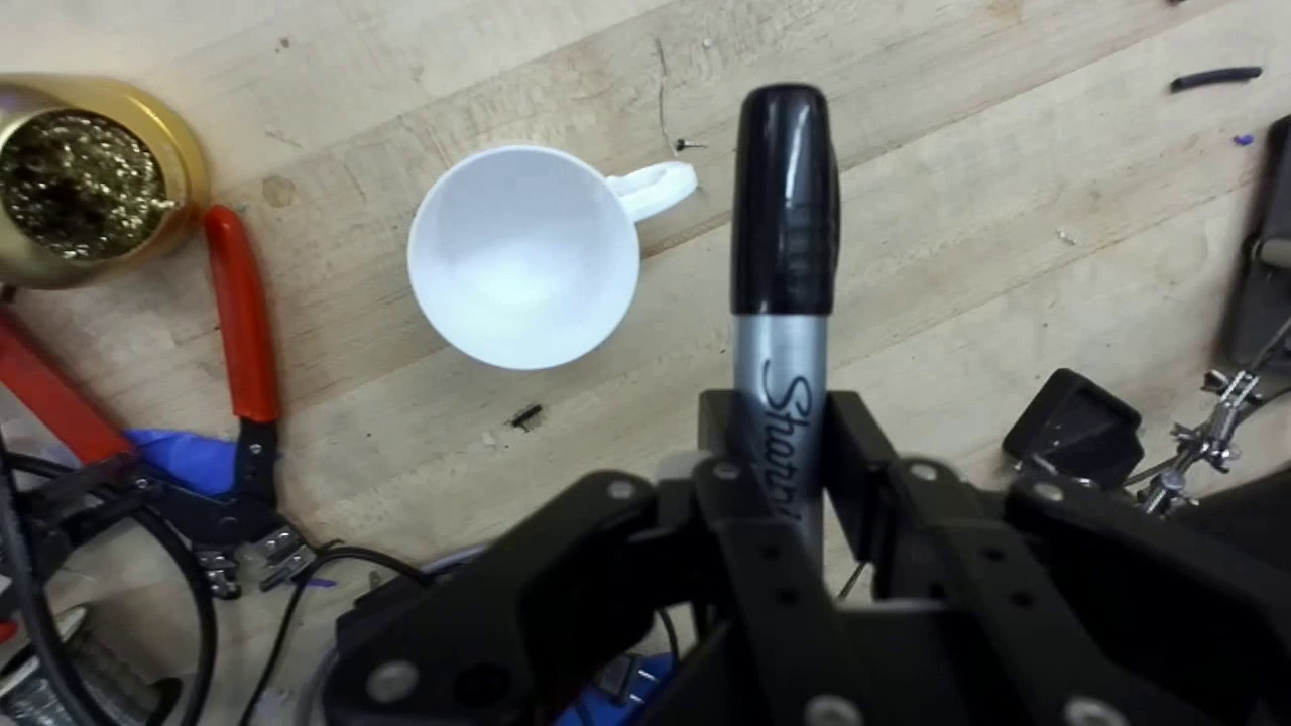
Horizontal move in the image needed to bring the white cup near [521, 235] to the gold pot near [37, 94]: left.
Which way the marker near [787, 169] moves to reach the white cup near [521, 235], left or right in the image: left.
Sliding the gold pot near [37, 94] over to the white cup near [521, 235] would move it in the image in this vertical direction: down.
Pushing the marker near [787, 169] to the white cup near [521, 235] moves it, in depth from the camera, farther
